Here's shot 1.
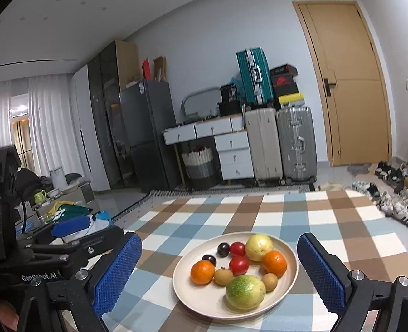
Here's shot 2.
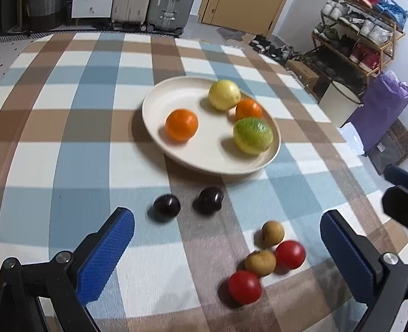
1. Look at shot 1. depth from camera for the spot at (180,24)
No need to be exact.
2.2 meters.
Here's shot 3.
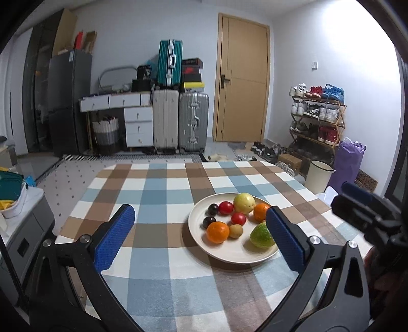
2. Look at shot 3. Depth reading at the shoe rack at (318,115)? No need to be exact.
1.2 meters.
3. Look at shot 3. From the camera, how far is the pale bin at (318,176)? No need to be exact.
1.0 meters.
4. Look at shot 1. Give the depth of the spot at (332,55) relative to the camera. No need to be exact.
1.6 meters.
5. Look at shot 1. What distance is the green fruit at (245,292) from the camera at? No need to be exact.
0.2 meters.
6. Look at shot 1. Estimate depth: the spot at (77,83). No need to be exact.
2.7 meters.
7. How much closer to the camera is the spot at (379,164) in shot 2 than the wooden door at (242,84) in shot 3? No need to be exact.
1.0 meters.
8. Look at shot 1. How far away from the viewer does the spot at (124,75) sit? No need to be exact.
2.4 meters.
